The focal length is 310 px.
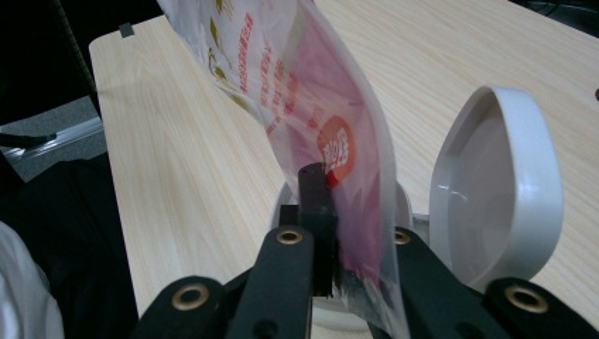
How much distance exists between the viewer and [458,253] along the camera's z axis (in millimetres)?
137

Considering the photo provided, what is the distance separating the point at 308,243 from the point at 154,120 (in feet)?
1.222

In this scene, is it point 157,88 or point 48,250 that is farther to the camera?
point 157,88

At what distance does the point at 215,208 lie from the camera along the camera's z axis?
299 millimetres

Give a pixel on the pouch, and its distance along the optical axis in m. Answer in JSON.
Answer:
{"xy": [311, 91], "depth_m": 0.094}

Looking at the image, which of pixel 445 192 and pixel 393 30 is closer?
pixel 445 192

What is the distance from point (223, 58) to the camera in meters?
0.161

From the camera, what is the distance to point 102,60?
48.5 centimetres

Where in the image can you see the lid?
(495,191)

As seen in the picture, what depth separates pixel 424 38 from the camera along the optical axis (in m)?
0.424

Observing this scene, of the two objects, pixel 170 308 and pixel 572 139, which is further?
pixel 572 139

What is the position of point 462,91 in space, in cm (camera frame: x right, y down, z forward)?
(19.1, -9.1, 35.7)

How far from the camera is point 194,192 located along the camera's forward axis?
1.024ft

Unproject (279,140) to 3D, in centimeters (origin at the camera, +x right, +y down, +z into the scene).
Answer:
(-1.0, -1.4, 15.0)

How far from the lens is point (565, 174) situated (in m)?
0.280

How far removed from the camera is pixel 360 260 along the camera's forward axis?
0.244 ft

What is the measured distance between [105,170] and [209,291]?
47.6 cm

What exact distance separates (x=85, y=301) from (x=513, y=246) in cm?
39.8

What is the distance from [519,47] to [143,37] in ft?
1.843
